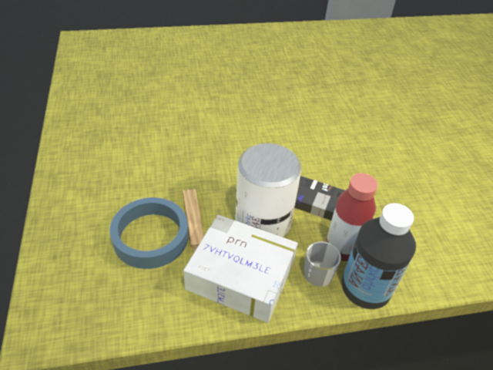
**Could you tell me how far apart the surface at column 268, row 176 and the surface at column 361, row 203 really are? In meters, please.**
0.107

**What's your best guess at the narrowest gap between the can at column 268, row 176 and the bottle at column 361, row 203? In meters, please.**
0.049

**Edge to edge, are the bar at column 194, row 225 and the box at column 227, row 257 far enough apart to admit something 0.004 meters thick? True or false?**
true

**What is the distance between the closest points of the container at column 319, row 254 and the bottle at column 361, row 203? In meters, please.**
0.013

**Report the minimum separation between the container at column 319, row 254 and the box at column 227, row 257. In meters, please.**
0.013

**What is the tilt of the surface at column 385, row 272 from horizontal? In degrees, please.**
90

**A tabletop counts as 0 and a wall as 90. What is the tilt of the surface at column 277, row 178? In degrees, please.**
2

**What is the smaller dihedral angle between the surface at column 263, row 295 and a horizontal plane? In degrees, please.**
0

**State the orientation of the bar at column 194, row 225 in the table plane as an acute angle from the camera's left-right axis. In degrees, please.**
78

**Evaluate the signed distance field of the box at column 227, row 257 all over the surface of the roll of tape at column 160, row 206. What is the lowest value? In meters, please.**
0.027

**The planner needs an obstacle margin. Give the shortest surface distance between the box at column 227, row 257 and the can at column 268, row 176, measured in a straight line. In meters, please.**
0.007

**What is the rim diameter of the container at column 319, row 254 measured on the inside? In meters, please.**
0.037

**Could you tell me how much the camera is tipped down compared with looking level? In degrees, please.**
46

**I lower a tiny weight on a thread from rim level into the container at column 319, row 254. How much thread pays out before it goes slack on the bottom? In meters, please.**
0.036

